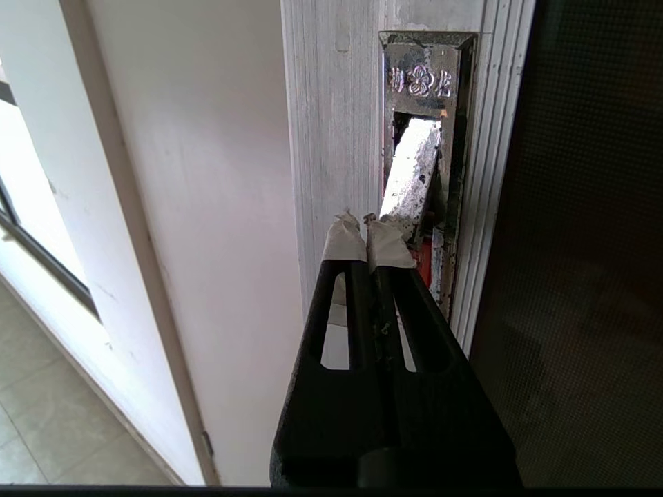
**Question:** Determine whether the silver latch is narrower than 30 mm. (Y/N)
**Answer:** Y.

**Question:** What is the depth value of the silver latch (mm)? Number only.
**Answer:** 135

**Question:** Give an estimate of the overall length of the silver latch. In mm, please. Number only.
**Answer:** 31

